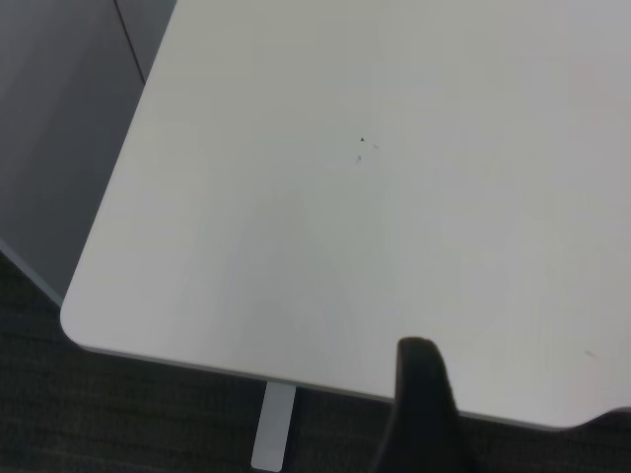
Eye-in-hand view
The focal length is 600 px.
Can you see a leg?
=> Yes.
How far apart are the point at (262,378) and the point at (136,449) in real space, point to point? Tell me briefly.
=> Best guess: 87.7 centimetres.
